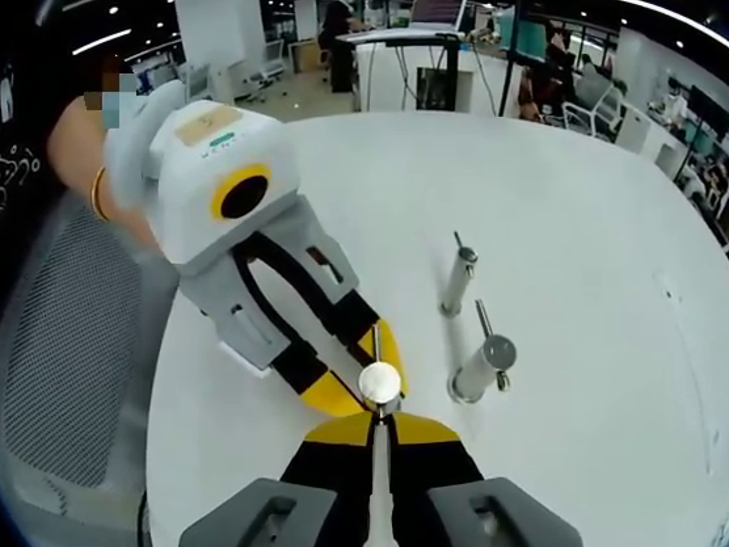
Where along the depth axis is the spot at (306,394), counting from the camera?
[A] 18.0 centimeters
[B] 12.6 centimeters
[B] 12.6 centimeters
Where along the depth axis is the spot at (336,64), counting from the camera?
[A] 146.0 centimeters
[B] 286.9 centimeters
[B] 286.9 centimeters
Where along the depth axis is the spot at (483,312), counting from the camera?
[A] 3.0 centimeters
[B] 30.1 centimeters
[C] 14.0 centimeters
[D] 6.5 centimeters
[C] 14.0 centimeters
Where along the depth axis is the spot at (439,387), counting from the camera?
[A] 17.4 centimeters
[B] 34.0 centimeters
[A] 17.4 centimeters
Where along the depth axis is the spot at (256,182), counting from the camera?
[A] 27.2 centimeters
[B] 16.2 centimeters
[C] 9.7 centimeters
[C] 9.7 centimeters
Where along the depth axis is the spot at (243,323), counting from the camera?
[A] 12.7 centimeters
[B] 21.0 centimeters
[A] 12.7 centimeters
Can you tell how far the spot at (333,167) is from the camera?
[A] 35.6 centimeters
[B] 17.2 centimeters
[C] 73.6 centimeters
[A] 35.6 centimeters
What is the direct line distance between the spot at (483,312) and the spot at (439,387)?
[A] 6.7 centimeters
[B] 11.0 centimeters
[A] 6.7 centimeters
